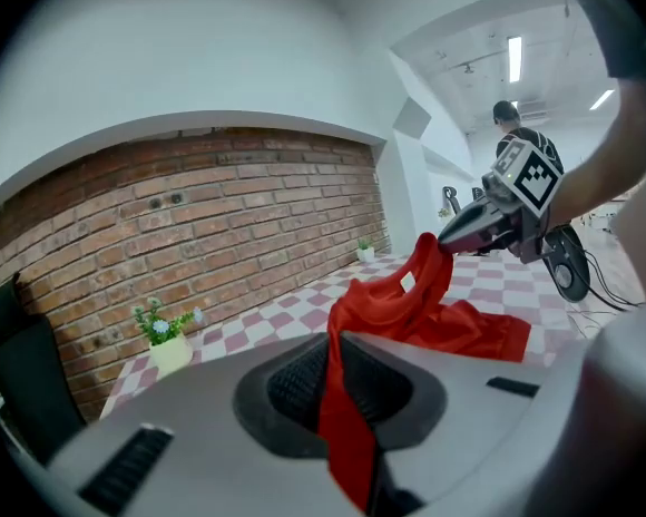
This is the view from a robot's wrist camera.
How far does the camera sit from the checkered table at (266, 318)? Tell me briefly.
Roughly 510 mm.
